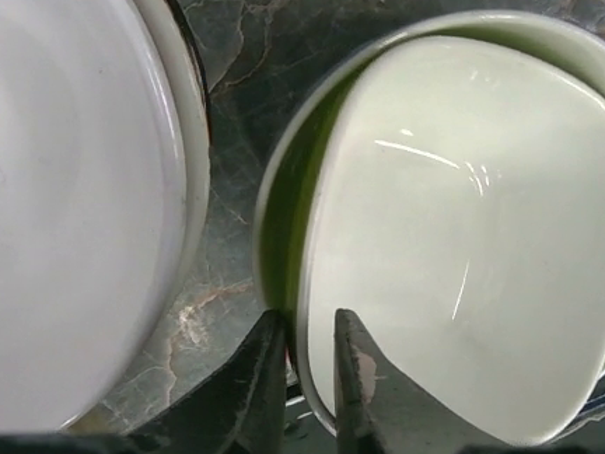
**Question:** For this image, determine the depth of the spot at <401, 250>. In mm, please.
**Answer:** 183 millimeters.

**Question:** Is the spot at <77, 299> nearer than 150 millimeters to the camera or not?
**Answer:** Yes.

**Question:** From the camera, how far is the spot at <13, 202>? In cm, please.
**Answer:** 13.4 centimeters.

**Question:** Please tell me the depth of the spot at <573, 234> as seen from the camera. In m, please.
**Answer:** 0.170 meters.

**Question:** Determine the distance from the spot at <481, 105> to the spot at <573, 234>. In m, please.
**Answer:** 0.046 meters.

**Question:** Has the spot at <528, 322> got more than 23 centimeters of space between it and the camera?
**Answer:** No.

